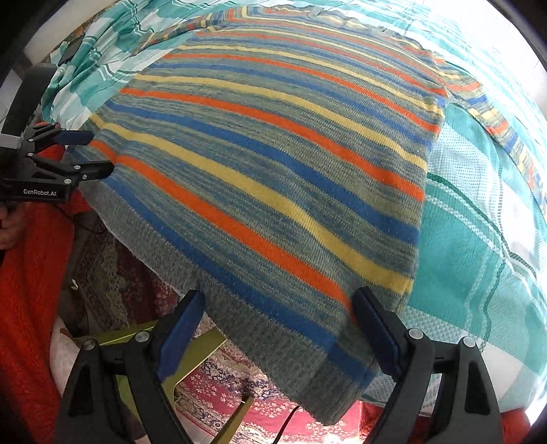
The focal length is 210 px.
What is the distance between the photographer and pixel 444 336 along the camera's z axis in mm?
75

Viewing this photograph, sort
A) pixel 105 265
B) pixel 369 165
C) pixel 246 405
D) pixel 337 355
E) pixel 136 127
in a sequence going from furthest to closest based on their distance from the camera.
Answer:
pixel 105 265 → pixel 246 405 → pixel 136 127 → pixel 369 165 → pixel 337 355

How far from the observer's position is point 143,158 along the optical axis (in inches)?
5.18

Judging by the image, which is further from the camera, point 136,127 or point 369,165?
point 136,127

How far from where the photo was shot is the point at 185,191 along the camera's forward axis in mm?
119

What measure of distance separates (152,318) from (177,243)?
637mm

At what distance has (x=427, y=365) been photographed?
4.7cm

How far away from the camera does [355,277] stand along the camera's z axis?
0.102 meters

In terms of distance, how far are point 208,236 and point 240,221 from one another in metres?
0.020

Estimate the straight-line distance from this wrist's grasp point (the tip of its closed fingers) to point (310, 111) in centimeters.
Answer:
12.6

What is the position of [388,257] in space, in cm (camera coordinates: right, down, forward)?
(5.9, 1.2, 9.9)

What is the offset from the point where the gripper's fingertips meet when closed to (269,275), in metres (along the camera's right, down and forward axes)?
(-0.004, -0.017, -0.027)

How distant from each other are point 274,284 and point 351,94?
0.154 metres

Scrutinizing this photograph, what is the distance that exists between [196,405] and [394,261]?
2.491 feet

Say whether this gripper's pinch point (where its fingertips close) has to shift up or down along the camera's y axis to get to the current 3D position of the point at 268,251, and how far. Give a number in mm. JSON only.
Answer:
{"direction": "up", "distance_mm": 28}

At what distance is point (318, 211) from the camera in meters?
0.111

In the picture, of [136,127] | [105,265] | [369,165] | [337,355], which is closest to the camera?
[337,355]

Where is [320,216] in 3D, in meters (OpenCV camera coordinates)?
(0.023, -0.010, 0.111)

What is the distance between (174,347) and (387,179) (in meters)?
0.138

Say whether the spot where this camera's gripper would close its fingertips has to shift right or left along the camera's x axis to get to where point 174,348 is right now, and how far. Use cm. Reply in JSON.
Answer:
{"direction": "left", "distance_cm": 4.2}

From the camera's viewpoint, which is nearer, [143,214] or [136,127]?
[143,214]

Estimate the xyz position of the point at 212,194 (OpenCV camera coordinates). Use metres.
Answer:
(-0.037, -0.024, 0.117)

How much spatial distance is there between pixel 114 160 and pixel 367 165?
0.672ft

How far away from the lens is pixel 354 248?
0.346 ft

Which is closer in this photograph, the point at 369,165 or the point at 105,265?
the point at 369,165

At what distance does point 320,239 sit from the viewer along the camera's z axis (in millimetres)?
107

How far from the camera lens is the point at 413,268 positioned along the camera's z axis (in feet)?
0.306
